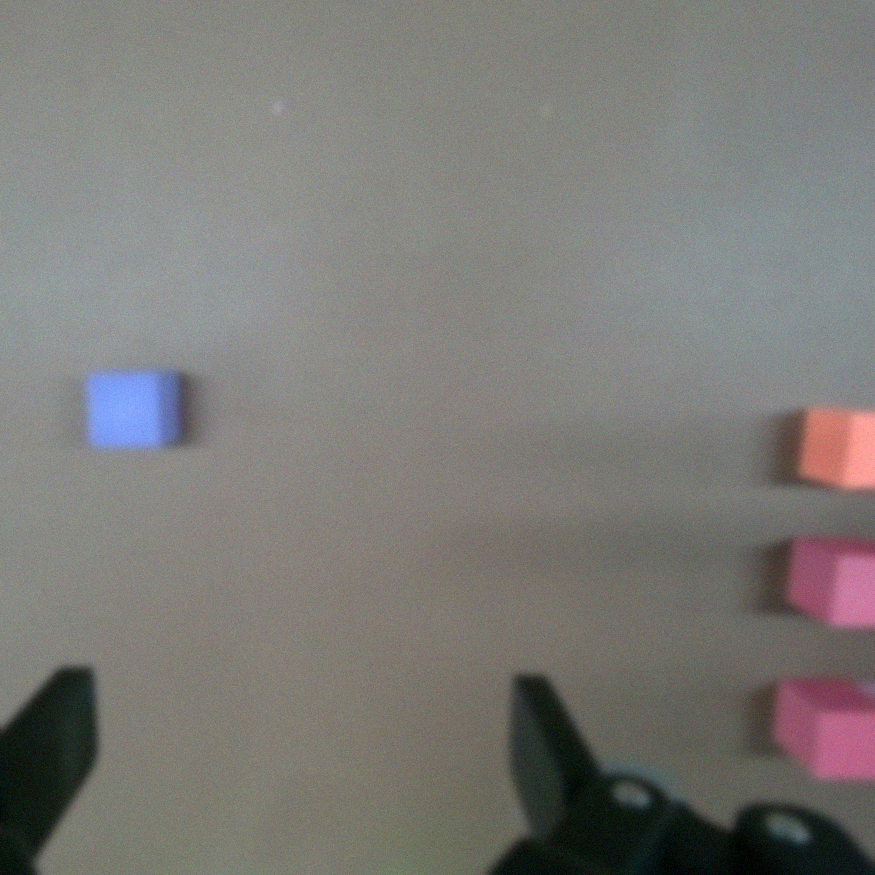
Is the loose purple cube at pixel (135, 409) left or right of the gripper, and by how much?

left 162 mm

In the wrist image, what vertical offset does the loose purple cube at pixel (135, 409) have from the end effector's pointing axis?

up 55 mm

